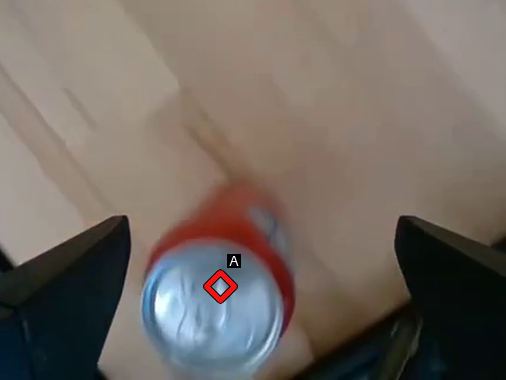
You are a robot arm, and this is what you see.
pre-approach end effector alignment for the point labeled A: 1.6 centimeters left, then 4.0 centimeters down
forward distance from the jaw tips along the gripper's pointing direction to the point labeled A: 2.7 centimeters
